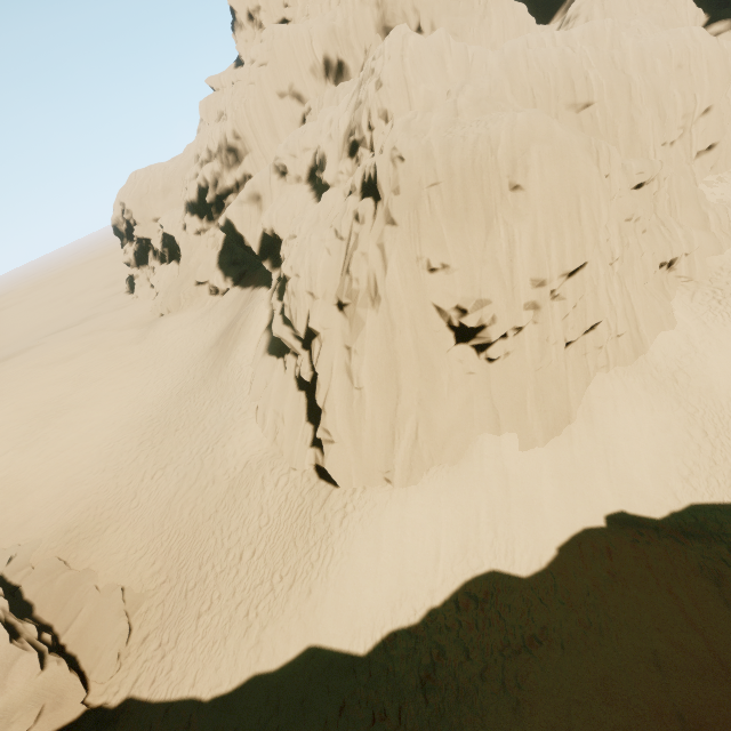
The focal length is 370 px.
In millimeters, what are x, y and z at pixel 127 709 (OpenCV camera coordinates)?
(-7014, 10143, 10766)

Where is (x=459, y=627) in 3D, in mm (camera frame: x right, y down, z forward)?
(2542, 7071, 9859)

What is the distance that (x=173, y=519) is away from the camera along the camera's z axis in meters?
15.7

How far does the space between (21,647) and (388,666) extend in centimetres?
1047

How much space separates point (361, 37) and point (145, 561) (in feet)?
143

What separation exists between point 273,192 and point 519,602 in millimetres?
29228

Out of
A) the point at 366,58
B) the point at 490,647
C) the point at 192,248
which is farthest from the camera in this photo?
the point at 192,248

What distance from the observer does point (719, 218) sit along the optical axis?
22172 mm

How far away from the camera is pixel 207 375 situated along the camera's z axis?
23.8 metres

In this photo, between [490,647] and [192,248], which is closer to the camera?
[490,647]

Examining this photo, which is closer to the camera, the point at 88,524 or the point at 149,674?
the point at 149,674

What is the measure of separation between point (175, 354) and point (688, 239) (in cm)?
3510

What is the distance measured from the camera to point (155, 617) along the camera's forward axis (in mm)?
12812

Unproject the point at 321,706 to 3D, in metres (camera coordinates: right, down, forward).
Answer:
(-1.14, 8.80, 9.44)

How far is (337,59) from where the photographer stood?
33.6 meters

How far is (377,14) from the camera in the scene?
33406 mm

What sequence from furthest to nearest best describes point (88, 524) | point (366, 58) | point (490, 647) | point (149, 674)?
1. point (366, 58)
2. point (88, 524)
3. point (149, 674)
4. point (490, 647)

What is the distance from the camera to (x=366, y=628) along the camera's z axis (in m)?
10.3

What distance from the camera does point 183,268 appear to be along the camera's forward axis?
41.4 metres

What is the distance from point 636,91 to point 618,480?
79.2ft

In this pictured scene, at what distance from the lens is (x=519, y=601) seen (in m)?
10.1

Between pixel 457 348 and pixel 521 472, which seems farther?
pixel 457 348

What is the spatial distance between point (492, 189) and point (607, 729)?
49.3ft
